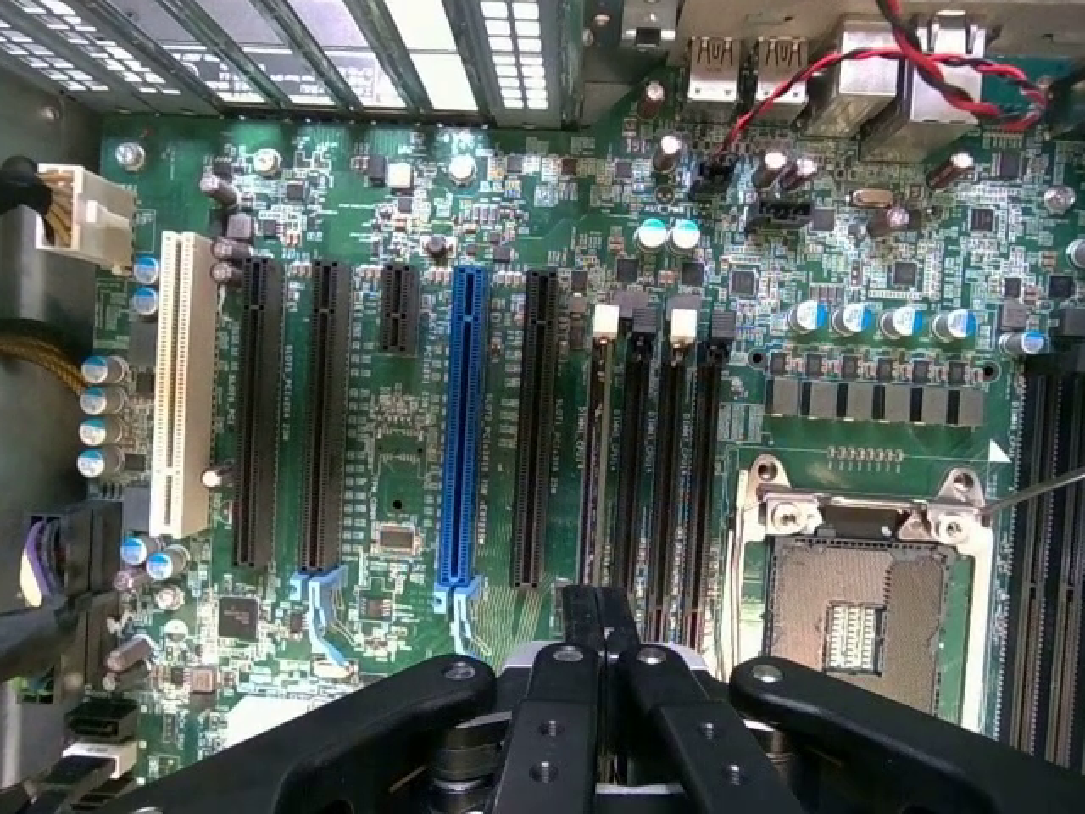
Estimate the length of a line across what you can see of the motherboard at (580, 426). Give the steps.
Real size ~ 26.8 cm
Opposite edges: (116, 448), (1023, 406)
Size in pixels = sqrt((1023 - 116)**2 + (448 - 406)**2) = 908 px
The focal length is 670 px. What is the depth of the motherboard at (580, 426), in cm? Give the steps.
Distance from the camera = focal length * real size / size in pixels = 670 * 26.8 / 908 = 19.8 cm
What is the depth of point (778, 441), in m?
0.193
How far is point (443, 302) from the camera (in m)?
0.196
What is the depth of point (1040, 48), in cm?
17.2
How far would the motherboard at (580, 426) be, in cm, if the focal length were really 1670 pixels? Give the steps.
Distance from the camera = focal length * real size / size in pixels = 1670 * 26.8 / 908 = 49.3 cm
